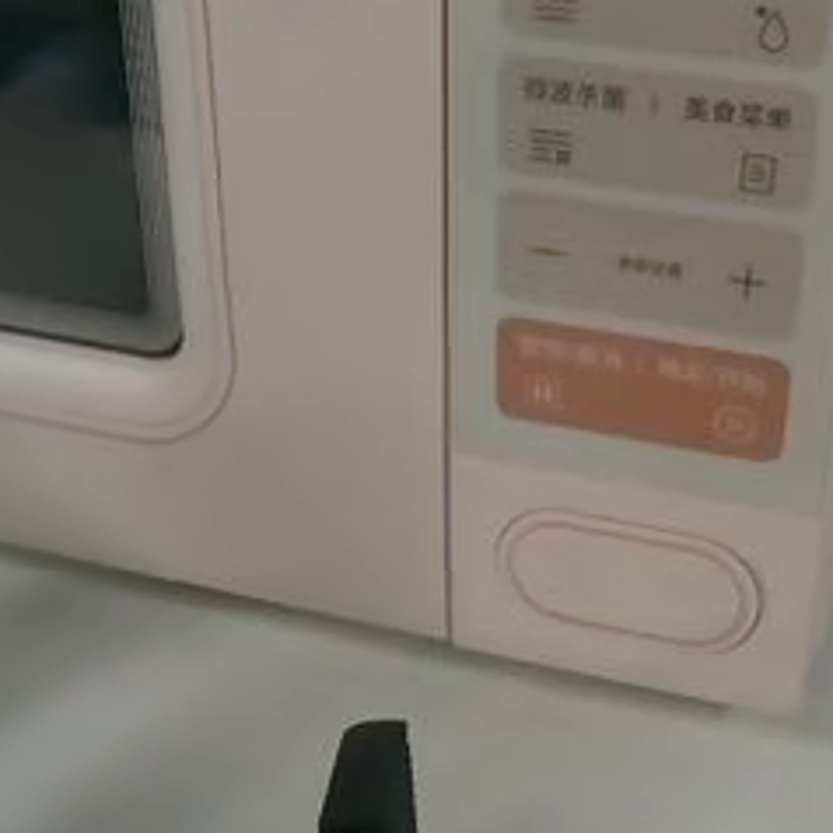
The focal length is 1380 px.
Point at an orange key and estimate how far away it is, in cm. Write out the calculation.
Position in the image: (645, 390)
Opposite edges: (498, 366), (785, 414)
Span in the image = √((785 - 498)² + (414 - 366)²) = 291 px
Physical span ≈ 5.8 cm
Depth = focal length · physical span / span in the image = 1380 · 5.8 / 291 = 27.5 cm
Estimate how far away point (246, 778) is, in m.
0.290
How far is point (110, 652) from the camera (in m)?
0.321
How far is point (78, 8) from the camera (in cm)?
27.3
